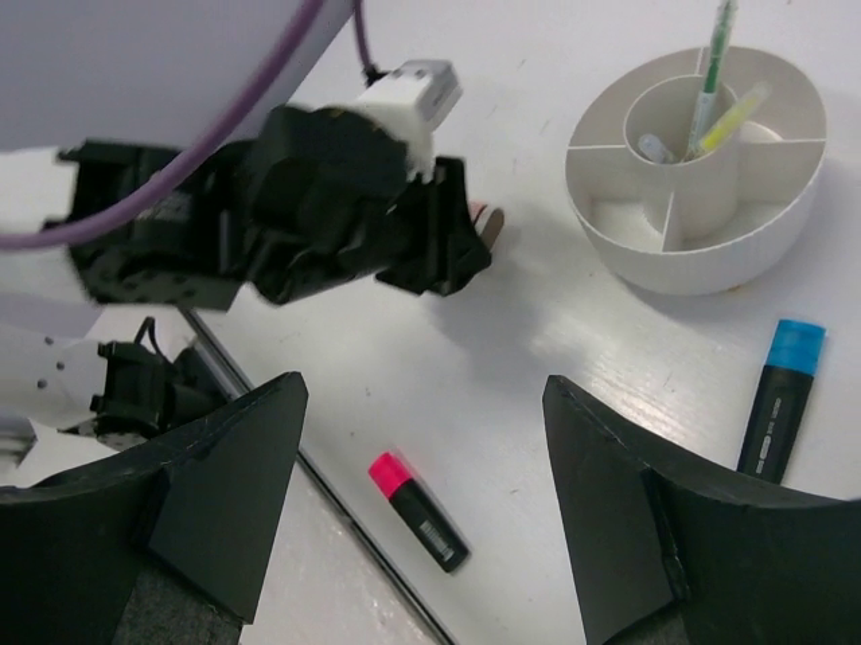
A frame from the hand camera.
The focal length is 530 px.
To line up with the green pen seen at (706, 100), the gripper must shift right.
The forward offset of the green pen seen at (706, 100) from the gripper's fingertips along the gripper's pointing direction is 207 millimeters.
